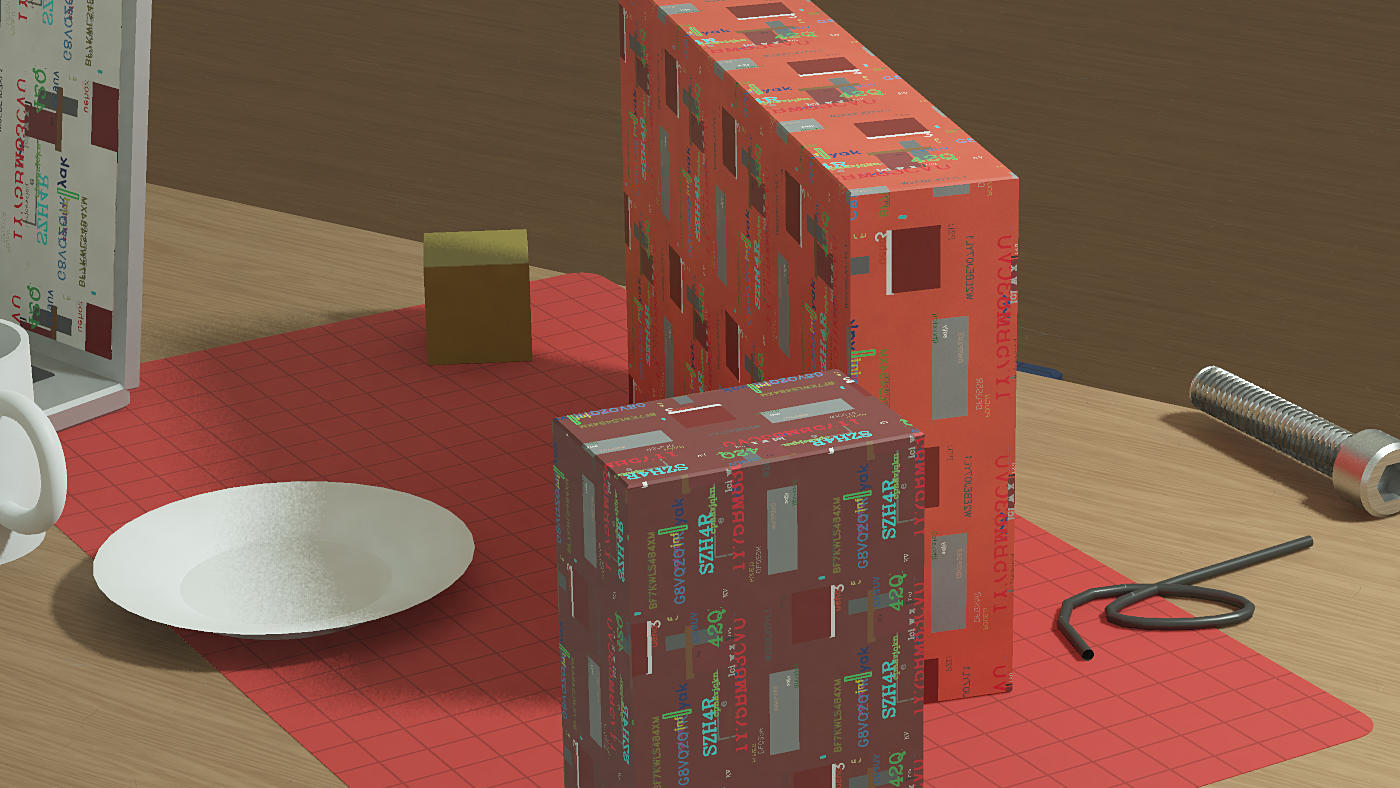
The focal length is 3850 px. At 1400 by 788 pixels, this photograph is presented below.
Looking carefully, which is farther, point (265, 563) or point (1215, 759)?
point (265, 563)

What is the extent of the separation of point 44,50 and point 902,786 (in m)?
0.634

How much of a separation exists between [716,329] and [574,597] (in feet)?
1.091

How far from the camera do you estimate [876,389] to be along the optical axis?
1307 millimetres

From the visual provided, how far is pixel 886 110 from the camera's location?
1366 mm

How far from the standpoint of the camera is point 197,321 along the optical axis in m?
1.737

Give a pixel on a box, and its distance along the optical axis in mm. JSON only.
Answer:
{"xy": [831, 267], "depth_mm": 1310}

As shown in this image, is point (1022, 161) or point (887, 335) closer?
point (887, 335)

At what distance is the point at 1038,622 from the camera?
1.419m

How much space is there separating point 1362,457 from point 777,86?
0.284 m

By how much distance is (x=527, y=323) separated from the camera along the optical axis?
1.675m

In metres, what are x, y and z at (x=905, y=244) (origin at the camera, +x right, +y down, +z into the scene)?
(0.069, -0.050, 1.291)

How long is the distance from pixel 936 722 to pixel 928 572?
5.3 cm

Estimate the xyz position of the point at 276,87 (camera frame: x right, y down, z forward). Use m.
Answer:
(-0.493, -0.357, 4.482)

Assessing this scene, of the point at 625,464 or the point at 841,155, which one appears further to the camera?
the point at 841,155

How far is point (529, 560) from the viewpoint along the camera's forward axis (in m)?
1.480

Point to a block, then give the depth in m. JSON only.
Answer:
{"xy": [477, 297], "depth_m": 1.669}

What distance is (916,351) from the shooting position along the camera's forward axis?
130.7 centimetres

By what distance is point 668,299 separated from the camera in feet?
5.039
